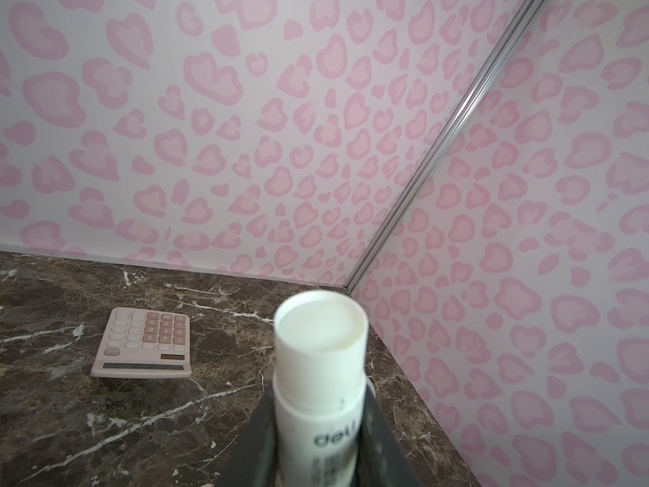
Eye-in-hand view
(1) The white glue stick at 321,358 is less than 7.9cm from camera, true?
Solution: Yep
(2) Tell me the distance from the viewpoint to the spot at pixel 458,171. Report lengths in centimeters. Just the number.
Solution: 77.0
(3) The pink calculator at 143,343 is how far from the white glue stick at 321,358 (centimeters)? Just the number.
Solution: 45.2
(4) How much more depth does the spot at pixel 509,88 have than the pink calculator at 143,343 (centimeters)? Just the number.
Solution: 30.1
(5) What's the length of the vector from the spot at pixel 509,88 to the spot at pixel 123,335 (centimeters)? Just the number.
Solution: 96.4
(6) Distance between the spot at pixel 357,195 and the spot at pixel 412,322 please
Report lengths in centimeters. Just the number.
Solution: 38.0
